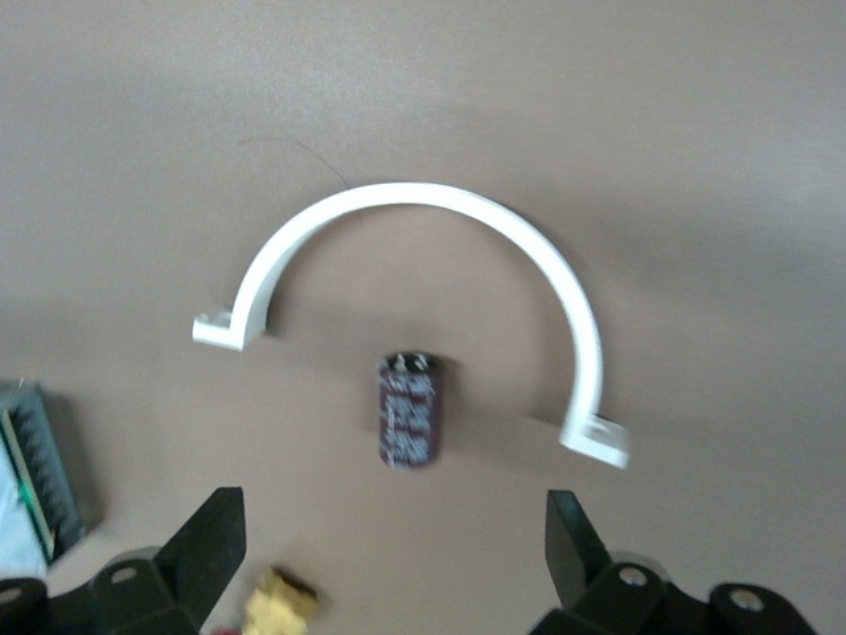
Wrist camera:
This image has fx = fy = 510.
the white curved bracket in-plane end effector correction: Right: 3.1 in, up: 0.4 in.
the white curved bracket approach depth from the jaw tips: 2.1 in.
